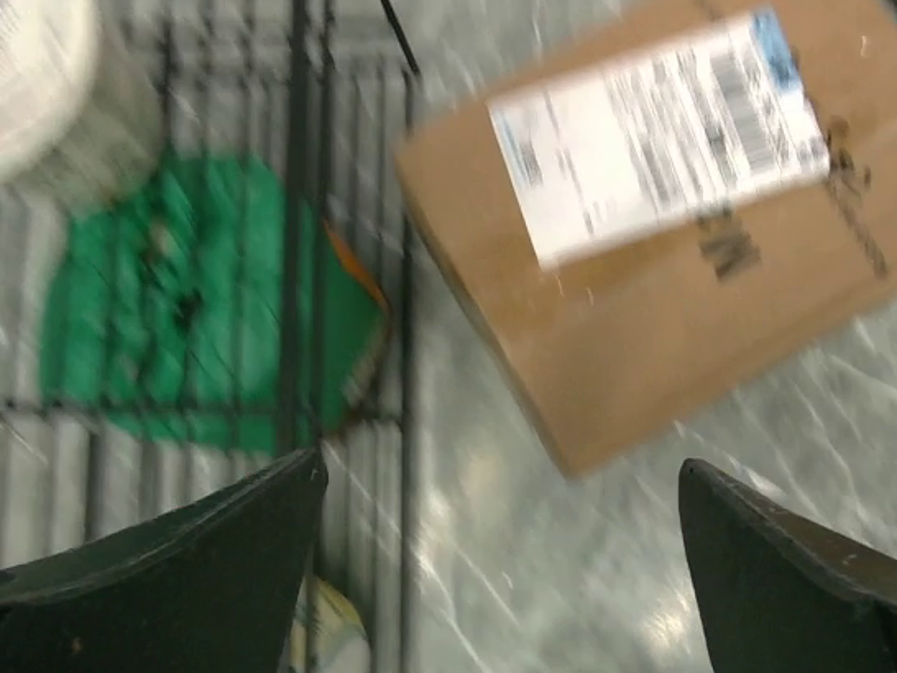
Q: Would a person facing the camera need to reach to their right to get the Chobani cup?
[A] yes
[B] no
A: [A]
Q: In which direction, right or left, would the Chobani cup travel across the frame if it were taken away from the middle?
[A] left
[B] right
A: [A]
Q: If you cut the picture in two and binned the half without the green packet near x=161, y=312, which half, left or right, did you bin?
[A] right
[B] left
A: [A]
